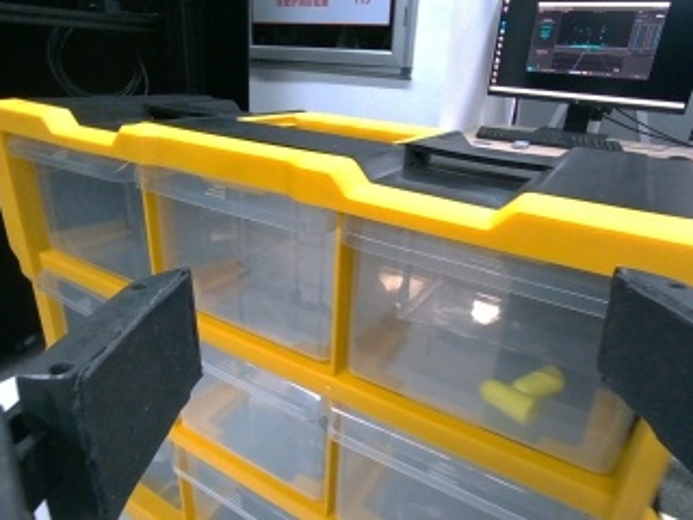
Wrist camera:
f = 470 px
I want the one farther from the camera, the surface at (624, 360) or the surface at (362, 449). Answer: the surface at (362, 449)
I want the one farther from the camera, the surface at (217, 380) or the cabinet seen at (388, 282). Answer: the surface at (217, 380)
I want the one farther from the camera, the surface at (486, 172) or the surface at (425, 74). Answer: the surface at (425, 74)
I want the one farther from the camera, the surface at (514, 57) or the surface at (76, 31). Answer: the surface at (514, 57)
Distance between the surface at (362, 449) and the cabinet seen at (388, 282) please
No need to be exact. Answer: 8 centimetres
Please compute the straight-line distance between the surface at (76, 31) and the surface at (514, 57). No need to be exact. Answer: 128 centimetres
